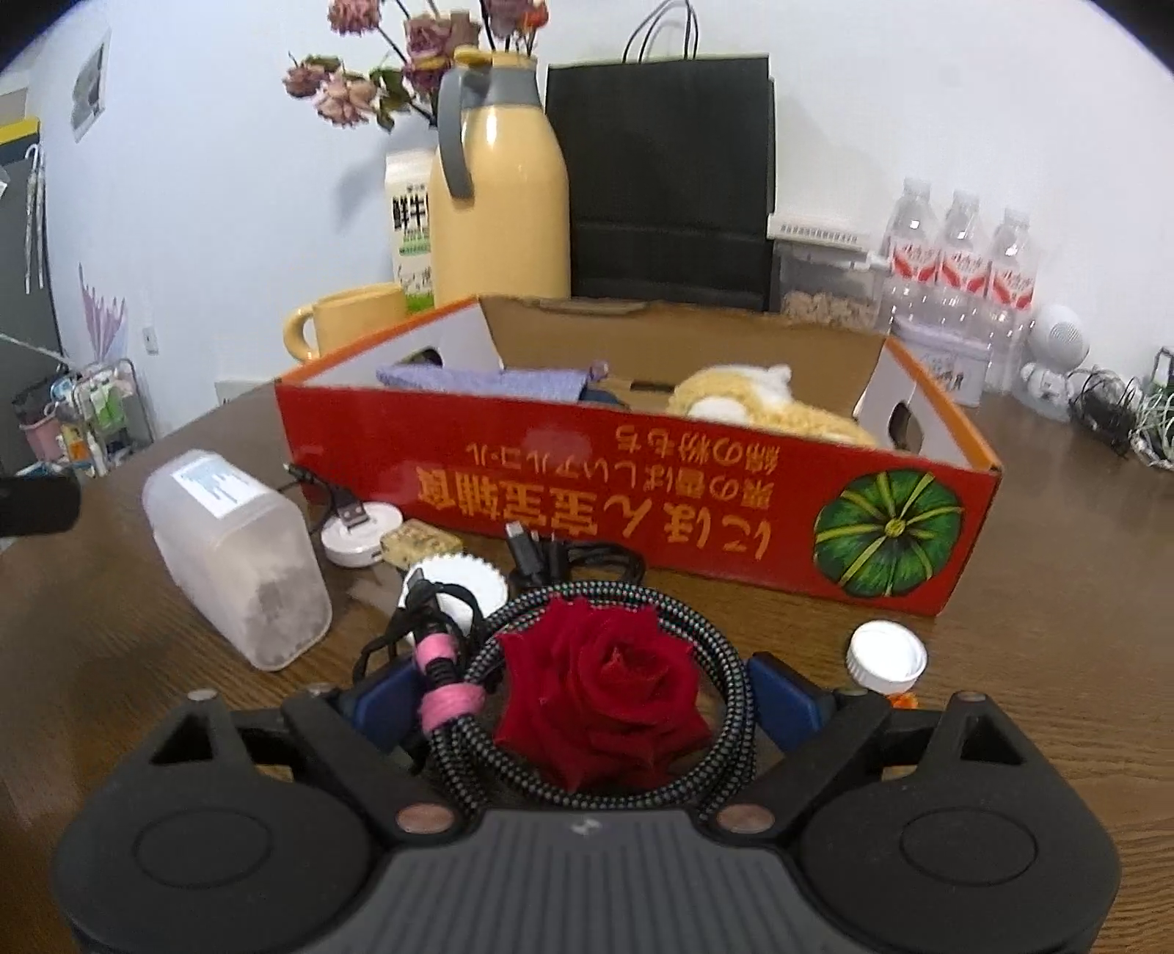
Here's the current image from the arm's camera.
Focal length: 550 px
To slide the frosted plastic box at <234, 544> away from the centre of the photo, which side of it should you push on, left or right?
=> right
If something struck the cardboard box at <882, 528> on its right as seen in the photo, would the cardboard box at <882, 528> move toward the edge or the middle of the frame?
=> the middle
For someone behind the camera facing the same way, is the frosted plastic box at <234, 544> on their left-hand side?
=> yes
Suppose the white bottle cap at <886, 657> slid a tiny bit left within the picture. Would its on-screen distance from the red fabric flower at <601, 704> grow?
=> no
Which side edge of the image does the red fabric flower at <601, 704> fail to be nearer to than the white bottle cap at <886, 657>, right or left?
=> right
